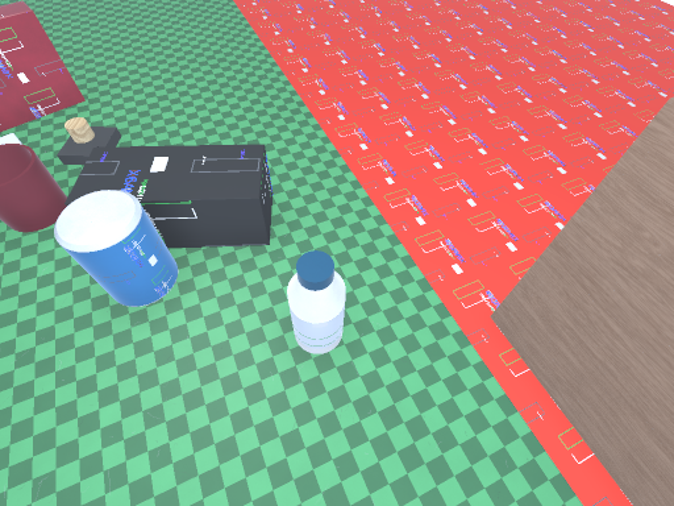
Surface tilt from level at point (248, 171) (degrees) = 0
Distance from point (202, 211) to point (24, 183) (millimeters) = 211
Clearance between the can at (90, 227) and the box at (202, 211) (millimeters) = 6
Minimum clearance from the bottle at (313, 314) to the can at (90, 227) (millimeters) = 147
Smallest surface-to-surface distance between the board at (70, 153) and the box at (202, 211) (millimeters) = 81
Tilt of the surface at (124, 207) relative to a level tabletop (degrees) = 0
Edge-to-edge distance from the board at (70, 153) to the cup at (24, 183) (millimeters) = 53
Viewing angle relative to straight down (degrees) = 36
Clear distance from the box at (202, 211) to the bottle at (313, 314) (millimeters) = 103
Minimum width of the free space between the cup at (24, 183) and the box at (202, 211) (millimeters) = 65
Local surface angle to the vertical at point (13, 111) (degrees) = 0
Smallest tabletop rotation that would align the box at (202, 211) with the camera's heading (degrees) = 85
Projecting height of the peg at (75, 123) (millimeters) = 24
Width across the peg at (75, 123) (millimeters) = 29
